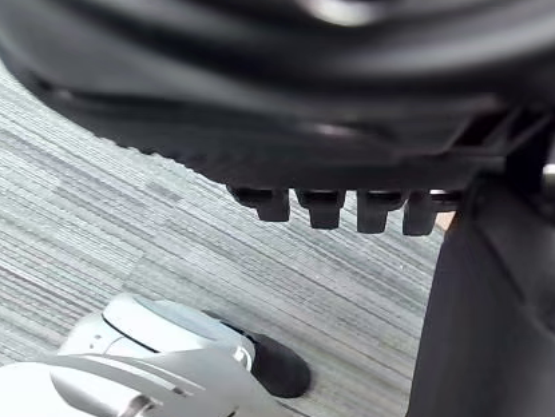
Q1. what depth is the grey carpet at pixel (x=68, y=189) at
(in metres) Use a full sentence.
A1. Measured from the camera, the grey carpet at pixel (x=68, y=189) is 0.660m away.

Q2. Pixel (x=427, y=416) is how far from the camera? (in metres) Use a full sentence.
A2. The distance from the camera to pixel (x=427, y=416) is 0.062m.

Q3. I need the actual distance from the grey carpet at pixel (x=68, y=189) to pixel (x=42, y=214), not the on-screen one. (in metres) Use a full sentence.
A3. Measured point to point, the grey carpet at pixel (x=68, y=189) and pixel (x=42, y=214) are 0.050m apart.

Q4. camera to pixel (x=238, y=182) distance pls
(in metres) Use a full sentence.
A4. The distance between the lens and pixel (x=238, y=182) is 0.091m.

Q5. Pixel (x=44, y=321) closer than 1m to the lens?
A5. Yes.

Q6. Depth to pixel (x=139, y=197), please. (in metres) Use a full sentence.
A6. Pixel (x=139, y=197) lies at roughly 0.663m from the camera.

Q7. Find the depth of pixel (x=179, y=223). (in metres) Use a full sentence.
A7. The z-distance from the camera to pixel (x=179, y=223) is 0.654m.

